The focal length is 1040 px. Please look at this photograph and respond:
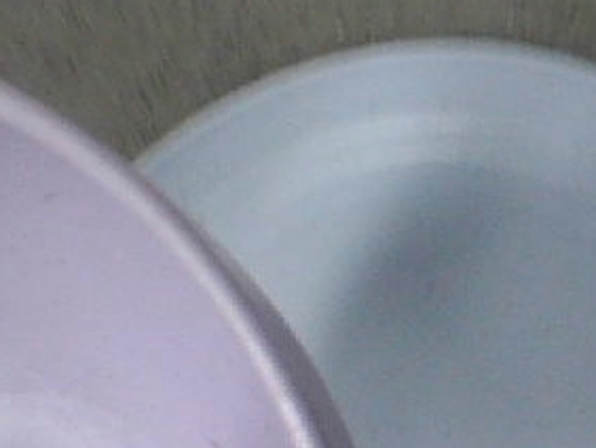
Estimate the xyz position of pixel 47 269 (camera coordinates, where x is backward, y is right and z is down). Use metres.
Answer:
(-0.146, -0.034, 0.006)

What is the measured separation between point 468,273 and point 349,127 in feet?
0.171

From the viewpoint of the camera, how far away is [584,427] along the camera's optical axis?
26.5 cm

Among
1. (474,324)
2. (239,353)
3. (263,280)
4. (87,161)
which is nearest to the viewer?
(87,161)

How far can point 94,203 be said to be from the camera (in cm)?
13.6

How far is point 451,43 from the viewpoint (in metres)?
0.315

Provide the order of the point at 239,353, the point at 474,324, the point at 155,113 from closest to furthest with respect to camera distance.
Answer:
the point at 239,353 < the point at 474,324 < the point at 155,113

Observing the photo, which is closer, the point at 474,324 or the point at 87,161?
the point at 87,161

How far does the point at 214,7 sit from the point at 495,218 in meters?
0.150

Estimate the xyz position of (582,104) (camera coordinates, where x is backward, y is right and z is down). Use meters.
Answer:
(-0.286, 0.078, -0.033)

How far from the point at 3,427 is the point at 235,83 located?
0.722 feet

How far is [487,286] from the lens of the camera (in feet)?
0.931

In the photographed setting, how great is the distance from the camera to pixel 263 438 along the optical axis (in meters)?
0.141

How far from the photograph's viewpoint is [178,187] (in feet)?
0.970

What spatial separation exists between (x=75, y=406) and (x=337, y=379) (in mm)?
138

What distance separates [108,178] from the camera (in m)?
0.117

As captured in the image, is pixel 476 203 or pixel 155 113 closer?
pixel 476 203

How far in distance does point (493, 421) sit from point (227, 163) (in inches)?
4.00

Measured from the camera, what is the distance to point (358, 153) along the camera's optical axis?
294mm

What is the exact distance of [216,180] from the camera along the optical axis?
0.296 m

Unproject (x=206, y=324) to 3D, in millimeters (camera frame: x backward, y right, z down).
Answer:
(-139, -12, 13)
